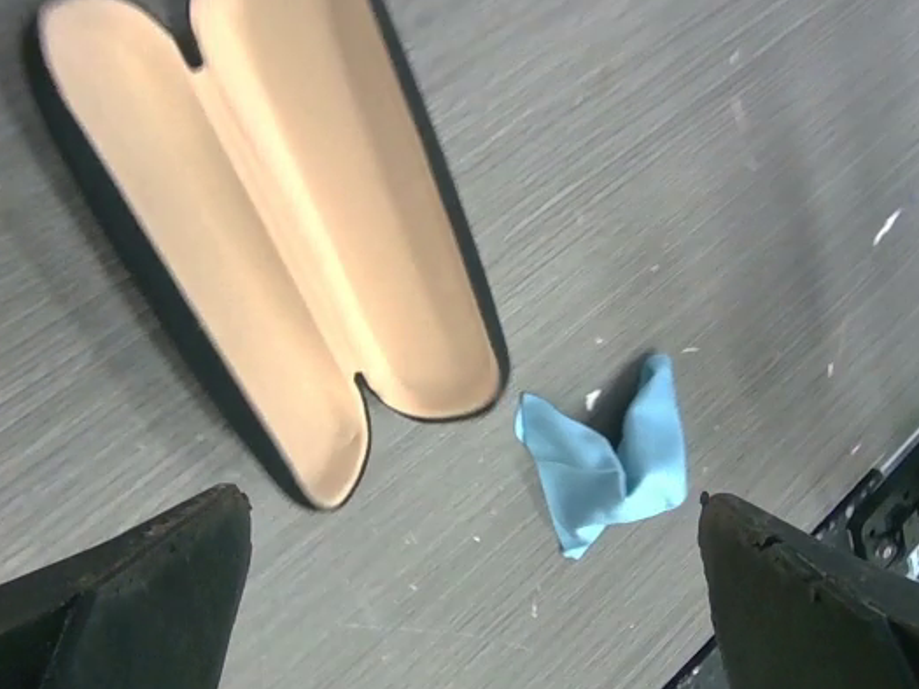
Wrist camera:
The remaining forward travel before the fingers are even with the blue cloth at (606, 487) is 0.100m.
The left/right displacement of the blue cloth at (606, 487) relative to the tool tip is 0.055m to the right.
